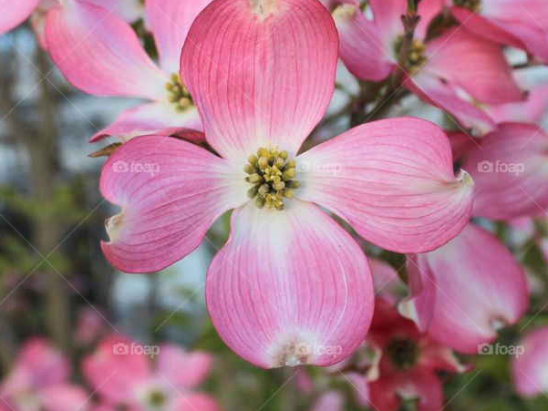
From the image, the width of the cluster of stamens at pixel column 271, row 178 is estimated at 12 mm.
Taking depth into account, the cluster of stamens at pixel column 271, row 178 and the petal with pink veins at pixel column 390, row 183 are 30 mm apart.
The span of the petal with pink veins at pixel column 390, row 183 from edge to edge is 30 mm.
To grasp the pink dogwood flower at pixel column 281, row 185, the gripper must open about 81 mm.
